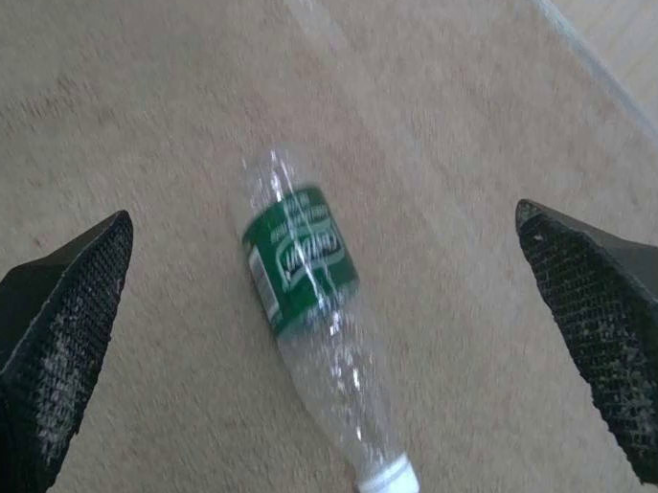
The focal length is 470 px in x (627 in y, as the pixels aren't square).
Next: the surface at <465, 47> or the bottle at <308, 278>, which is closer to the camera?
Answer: bottle at <308, 278>
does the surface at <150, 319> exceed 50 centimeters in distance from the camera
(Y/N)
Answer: N
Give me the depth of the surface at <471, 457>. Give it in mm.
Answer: 306
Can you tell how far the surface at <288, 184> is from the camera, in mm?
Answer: 289
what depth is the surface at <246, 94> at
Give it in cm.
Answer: 34.9
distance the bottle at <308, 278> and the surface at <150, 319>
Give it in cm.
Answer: 8.8
